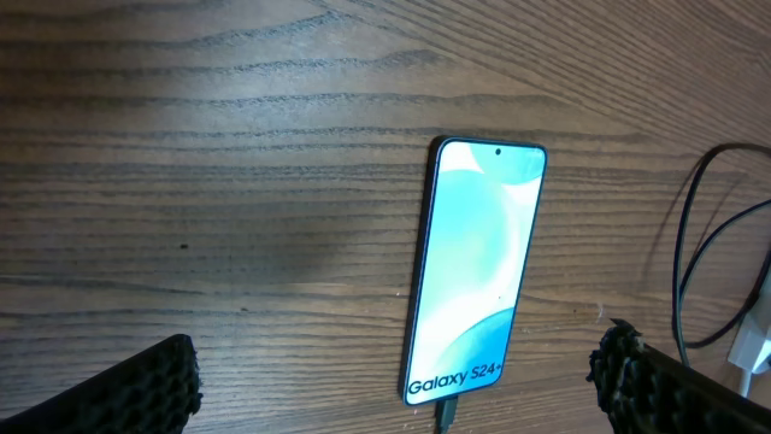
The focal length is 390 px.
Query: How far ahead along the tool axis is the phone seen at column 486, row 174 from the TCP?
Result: 12.4 centimetres in the pointing direction.
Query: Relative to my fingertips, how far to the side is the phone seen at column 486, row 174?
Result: Best guess: 5.3 centimetres right.
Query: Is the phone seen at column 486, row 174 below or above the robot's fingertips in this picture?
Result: In the picture, the phone seen at column 486, row 174 is above the robot's fingertips.
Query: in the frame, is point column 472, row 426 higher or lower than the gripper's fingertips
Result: In the frame, point column 472, row 426 appears lower than the gripper's fingertips.
